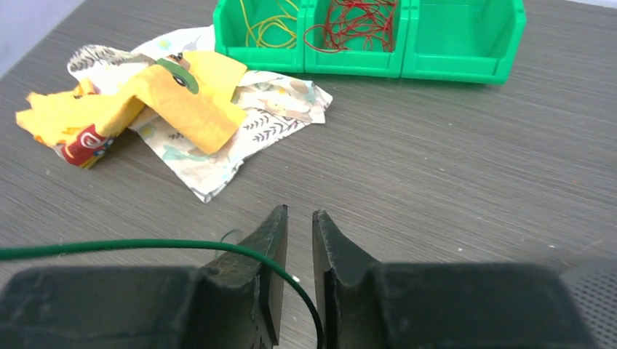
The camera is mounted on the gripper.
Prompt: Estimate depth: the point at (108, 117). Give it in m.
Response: ~0.340 m

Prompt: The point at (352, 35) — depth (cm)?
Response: ~45.8 cm

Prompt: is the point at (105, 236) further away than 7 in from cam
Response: Yes

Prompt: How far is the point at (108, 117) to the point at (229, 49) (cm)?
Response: ~17.3 cm

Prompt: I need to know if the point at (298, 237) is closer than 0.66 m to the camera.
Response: Yes

